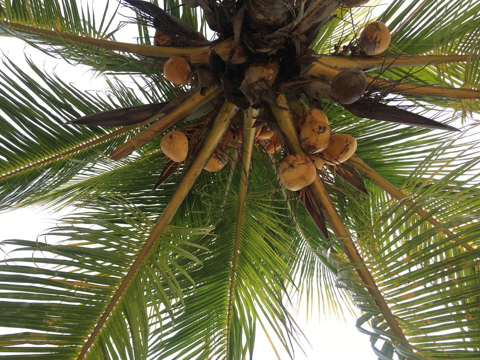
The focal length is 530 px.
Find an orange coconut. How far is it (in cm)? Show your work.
Position in the image: (297, 172)
Edge pixels: (278, 175), (316, 169)
Size in the image = √((316 - 278)² + (175 - 169)²) = 38 px
Physical size ≈ 20.4 cm
Depth = focal length × physical size / size in the image = 530 × 20.4 / 38 = 284.5 cm
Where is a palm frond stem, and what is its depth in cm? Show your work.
Position in the image: (334, 216)
Edge pixels: (276, 99), (405, 345)
Size in the image = √((405 - 276)² + (345 - 99)²) = 278 px
Physical size ≈ 153.6 cm
Depth = focal length × physical size / size in the image = 530 × 153.6 / 278 = 292.8 cm
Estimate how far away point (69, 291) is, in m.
2.699
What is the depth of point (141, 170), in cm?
369.3
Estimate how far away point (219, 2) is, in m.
2.859
